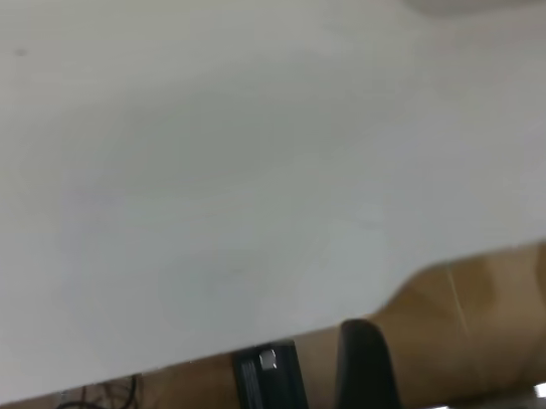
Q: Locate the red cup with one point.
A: I'd need a view that shows the red cup, and this one doesn't.
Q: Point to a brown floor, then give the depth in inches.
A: 496,328, 47 inches
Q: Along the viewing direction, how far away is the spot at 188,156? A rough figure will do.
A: 16 inches
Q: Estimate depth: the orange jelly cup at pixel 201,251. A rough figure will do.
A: I don't see an orange jelly cup.
